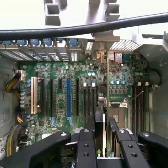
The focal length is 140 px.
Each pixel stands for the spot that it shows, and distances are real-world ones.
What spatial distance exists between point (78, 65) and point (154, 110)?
21.8 centimetres

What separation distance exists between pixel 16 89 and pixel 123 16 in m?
0.334

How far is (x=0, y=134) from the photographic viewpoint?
0.264 metres

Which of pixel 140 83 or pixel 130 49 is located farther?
pixel 140 83

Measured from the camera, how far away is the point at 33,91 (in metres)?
0.322

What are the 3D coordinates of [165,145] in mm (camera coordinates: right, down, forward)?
(52, 39, 85)

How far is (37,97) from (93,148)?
0.908 ft

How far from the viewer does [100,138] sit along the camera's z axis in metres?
0.132

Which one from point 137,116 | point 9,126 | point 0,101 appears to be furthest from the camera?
point 137,116

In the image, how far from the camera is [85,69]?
1.127 ft

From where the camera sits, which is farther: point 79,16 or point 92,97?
point 79,16

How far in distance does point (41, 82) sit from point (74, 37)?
174 mm

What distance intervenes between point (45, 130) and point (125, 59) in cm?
26.4

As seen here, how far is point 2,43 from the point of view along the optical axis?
0.225 meters

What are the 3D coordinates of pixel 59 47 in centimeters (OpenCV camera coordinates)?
(-4.1, -6.1, 23.4)

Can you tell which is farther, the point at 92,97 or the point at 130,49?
the point at 92,97

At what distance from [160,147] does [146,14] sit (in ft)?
1.304

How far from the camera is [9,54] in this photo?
26.1 centimetres

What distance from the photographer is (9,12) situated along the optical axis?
0.349 metres

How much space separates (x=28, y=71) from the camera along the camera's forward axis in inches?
13.26

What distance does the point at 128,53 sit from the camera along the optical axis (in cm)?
33.6

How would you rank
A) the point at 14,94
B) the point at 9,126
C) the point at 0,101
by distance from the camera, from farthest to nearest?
the point at 14,94 > the point at 9,126 > the point at 0,101

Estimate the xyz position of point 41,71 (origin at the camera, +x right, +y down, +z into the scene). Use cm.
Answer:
(-10.3, -3.0, 33.9)
